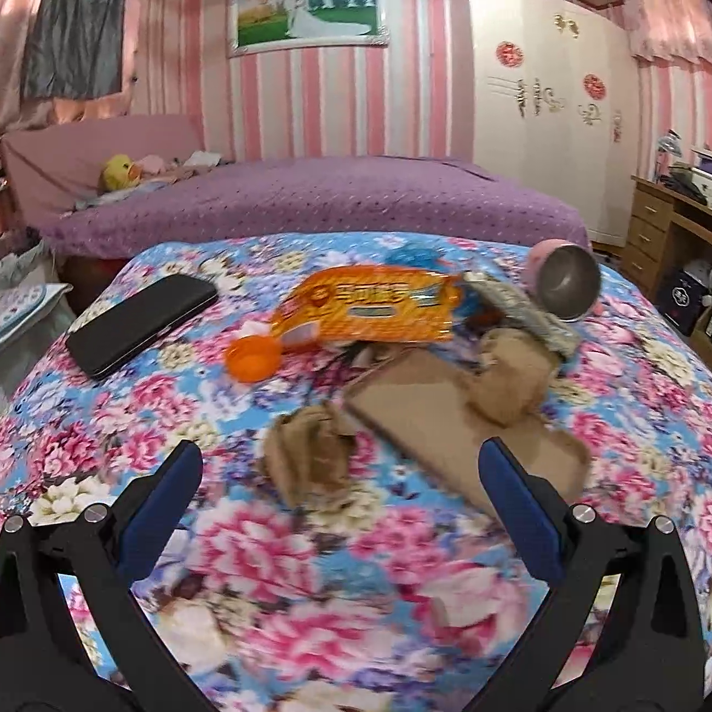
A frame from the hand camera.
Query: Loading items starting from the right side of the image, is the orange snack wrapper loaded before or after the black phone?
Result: before
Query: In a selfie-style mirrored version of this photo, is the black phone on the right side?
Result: yes
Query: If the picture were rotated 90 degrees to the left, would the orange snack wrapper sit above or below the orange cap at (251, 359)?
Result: above
